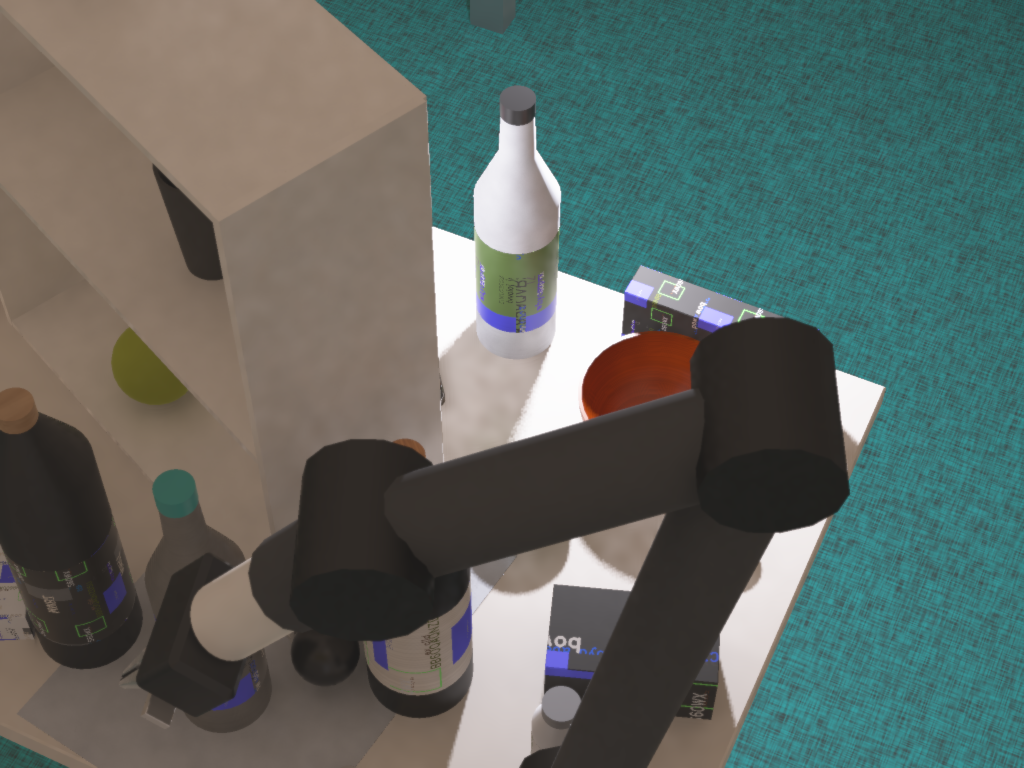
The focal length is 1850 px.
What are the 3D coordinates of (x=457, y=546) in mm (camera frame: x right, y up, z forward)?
(-28, -83, 948)

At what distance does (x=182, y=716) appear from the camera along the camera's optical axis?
4.960ft

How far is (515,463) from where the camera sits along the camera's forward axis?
94.1 centimetres

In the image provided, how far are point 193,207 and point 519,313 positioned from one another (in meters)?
0.408

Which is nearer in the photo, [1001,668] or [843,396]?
[843,396]

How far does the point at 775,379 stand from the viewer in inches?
35.45

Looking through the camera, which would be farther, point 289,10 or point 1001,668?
point 1001,668

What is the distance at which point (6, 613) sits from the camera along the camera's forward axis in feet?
5.013

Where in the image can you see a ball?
(323, 658)

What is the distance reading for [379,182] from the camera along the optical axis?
1.211 m

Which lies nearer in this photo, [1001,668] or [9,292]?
[9,292]

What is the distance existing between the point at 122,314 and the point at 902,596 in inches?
57.60

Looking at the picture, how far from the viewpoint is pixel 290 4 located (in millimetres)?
1246

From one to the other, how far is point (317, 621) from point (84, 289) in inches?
34.90

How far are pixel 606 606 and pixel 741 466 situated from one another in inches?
24.94

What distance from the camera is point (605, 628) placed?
4.892 ft

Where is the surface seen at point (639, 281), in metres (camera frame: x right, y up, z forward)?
(0.116, 0.093, 1.678)

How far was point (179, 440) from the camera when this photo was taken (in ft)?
5.478
